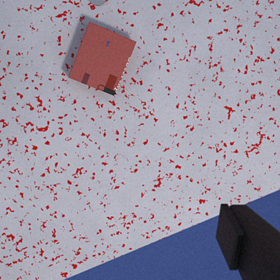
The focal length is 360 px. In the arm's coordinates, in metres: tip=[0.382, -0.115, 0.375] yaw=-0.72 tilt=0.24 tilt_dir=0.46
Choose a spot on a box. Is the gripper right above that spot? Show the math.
Box: pixel (102, 59)
Going straight down, the gripper lands at: (80, 113)
Error right in the image ≈ 0.022 m
Error up in the image ≈ 0.061 m
Image right, in the arm's axes = (cos(yaw), sin(yaw)) = (cos(-0.72), sin(-0.72)) = (0.752, -0.659)
Image up, in the arm's axes = (-sin(yaw), cos(yaw)) = (0.659, 0.752)
Move = error right × image right + error up × image up = 0.022 × (0.752, -0.659) + 0.061 × (0.659, 0.752) = (0.057, 0.031) m
New position = tip + move = (0.382, -0.115) + (0.057, 0.031) = (0.439, -0.084) m
Distance to move = √(0.057² + 0.031²) = 0.065 m
Lined up (within 0.02 m)? 0.065 ≥ 0.02, so no
